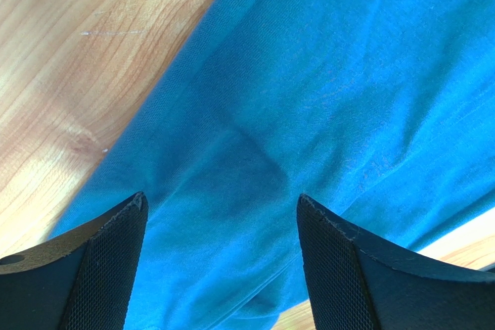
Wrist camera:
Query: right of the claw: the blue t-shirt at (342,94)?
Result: yes
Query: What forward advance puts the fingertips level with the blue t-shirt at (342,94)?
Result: 31 mm forward.
